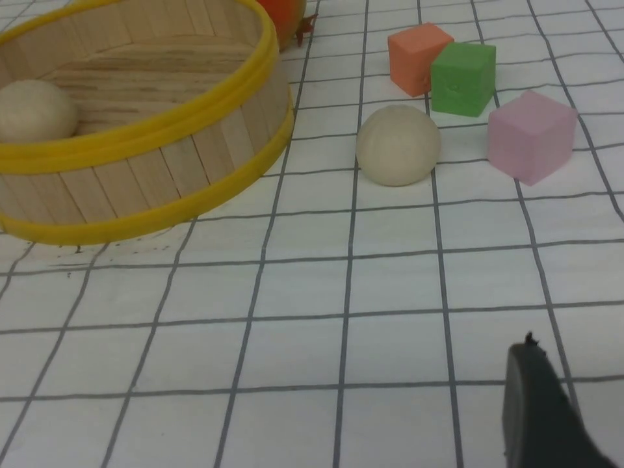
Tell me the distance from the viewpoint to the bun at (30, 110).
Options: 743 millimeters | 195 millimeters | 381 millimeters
381 millimeters
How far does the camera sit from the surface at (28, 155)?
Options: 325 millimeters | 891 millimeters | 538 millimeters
325 millimeters
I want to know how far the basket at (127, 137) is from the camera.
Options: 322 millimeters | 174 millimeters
322 millimeters
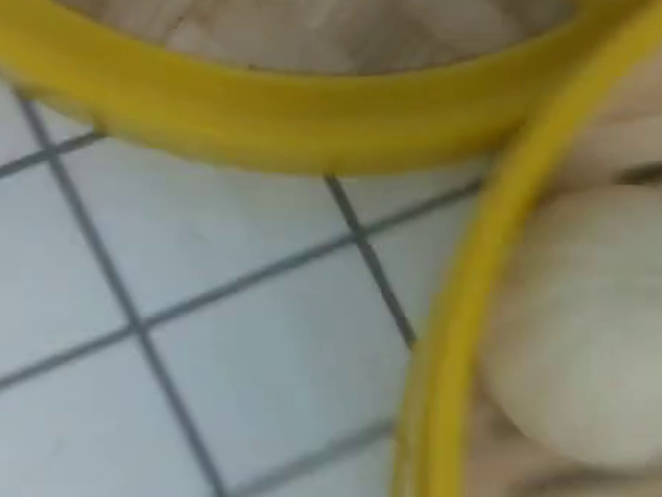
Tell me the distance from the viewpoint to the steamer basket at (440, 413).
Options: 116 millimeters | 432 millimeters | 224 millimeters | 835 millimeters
224 millimeters
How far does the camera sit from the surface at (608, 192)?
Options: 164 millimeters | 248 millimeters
248 millimeters
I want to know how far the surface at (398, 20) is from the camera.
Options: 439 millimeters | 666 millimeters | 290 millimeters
290 millimeters
